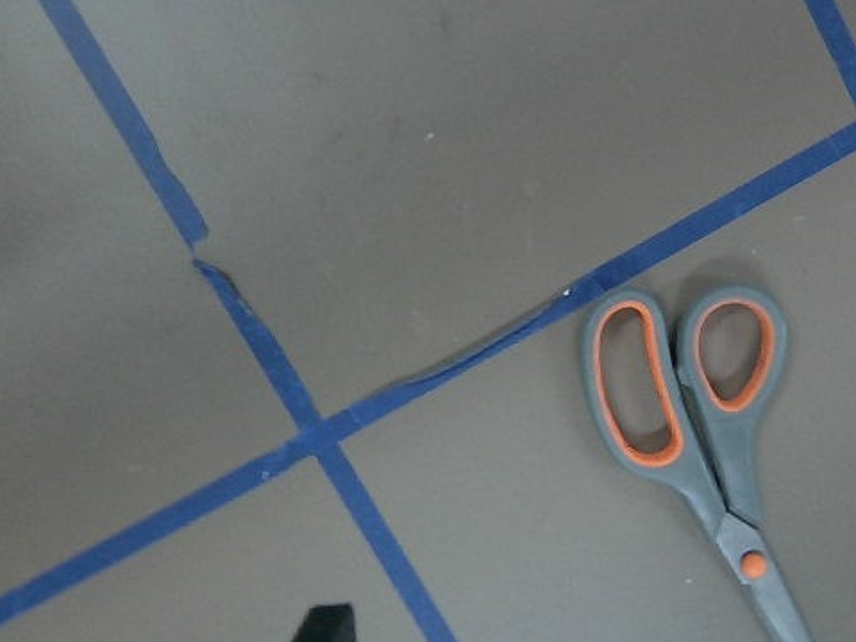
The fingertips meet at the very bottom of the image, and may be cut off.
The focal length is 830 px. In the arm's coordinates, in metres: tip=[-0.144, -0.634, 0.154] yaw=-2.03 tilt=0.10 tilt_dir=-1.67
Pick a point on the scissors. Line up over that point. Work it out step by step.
Scissors: at (706, 458)
Where the gripper would land: (540, 443)
Error right in the picture ≈ 0.062 m
Error up in the picture ≈ -0.007 m
Picture right, in the arm's axes = (cos(yaw), sin(yaw)) = (cos(-2.03), sin(-2.03)) = (-0.443, -0.896)
Picture up, in the arm's axes = (-sin(yaw), cos(yaw)) = (0.896, -0.443)
Move = error right × picture right + error up × picture up = 0.062 × (-0.443, -0.896) + (-0.007) × (0.896, -0.443) = (-0.034, -0.052) m
Goal = tip + move = (-0.144, -0.634) + (-0.034, -0.052) = (-0.178, -0.686) m
Distance to move = √((-0.034)² + (-0.052)²) = 0.062 m
Lined up already (within 0.02 m)? 0.062 ≥ 0.02, so no
